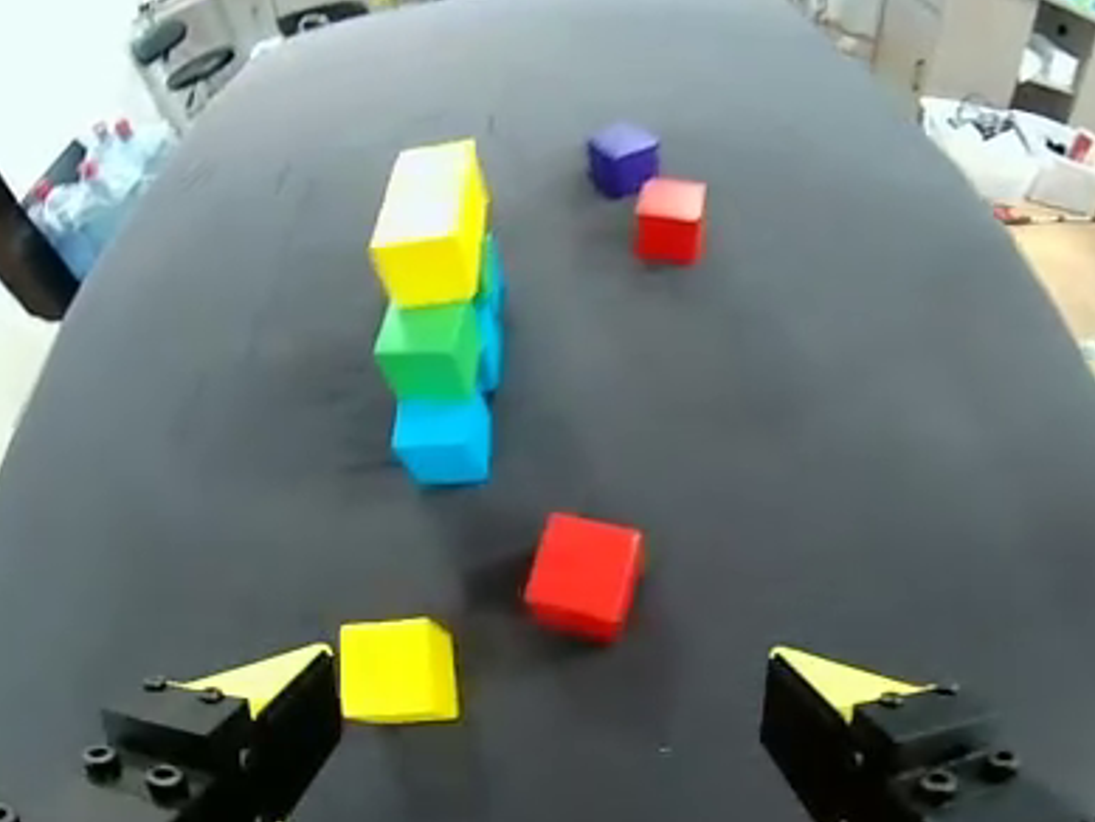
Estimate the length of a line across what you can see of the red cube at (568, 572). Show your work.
Physical span ≈ 3.3 cm
Edges: (533, 563), (633, 590)
Apparent span = √((633 - 533)² + (590 - 563)²) = 104 px
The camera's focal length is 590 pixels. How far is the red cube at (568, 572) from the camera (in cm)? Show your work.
Distance = focal length · physical span / apparent span = 590 · 3.3 / 104 = 18.7 cm
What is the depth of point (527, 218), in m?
0.320
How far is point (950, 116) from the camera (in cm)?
135.3
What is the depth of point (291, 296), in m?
0.309
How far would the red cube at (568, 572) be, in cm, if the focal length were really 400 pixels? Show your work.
Distance = focal length · physical span / apparent span = 400 · 3.3 / 104 = 12.7 cm
